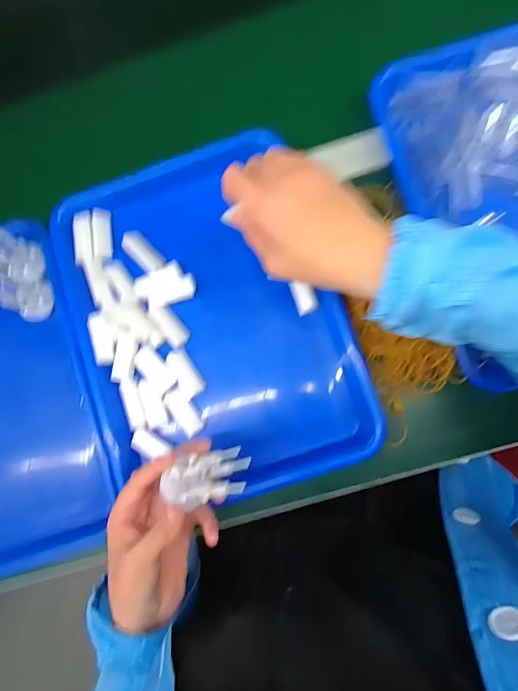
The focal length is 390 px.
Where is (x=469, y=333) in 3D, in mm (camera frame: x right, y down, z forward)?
(136, -8, 255)

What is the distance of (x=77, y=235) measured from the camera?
400 mm

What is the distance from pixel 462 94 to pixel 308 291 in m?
0.24

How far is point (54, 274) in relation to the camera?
38.9 centimetres

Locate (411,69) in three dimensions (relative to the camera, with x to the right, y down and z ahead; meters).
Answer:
(0.151, -0.273, 0.389)

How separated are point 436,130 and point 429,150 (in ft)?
0.07

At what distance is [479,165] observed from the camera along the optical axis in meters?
0.37

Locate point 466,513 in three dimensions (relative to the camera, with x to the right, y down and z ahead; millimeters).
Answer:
(172, 140, 326)

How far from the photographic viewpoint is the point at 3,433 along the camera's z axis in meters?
0.54

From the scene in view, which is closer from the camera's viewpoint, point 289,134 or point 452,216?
point 452,216

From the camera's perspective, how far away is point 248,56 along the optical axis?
747 mm

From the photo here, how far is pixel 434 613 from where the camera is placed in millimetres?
237

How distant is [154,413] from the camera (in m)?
0.38

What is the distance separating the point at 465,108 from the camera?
1.234 ft

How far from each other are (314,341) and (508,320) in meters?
0.18

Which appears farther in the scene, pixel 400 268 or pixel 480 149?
pixel 480 149

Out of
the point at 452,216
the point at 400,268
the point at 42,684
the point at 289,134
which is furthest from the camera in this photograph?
the point at 42,684

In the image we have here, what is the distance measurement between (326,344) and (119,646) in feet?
0.99

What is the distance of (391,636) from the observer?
23.0cm

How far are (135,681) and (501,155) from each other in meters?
0.56

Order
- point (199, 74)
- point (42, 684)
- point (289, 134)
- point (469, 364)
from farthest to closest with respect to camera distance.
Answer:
point (42, 684) > point (289, 134) > point (199, 74) > point (469, 364)

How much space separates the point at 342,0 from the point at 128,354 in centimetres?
76.9

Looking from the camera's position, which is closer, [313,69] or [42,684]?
[313,69]
